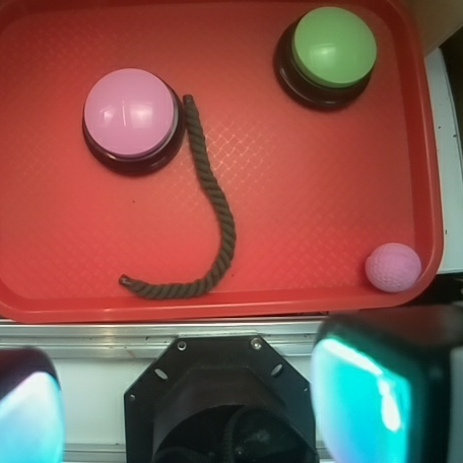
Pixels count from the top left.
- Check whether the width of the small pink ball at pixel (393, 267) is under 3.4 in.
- Yes.
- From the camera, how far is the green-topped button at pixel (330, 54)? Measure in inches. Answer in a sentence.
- From the lens, the green-topped button at pixel (330, 54) is about 10.3 in away.
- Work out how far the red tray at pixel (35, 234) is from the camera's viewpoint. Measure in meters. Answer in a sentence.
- Measured from the camera, the red tray at pixel (35, 234) is 0.292 m away.
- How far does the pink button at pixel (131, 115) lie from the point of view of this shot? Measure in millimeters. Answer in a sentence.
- The pink button at pixel (131, 115) appears at a camera distance of 262 mm.
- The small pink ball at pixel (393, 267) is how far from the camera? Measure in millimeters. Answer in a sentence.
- The small pink ball at pixel (393, 267) is at a depth of 259 mm.
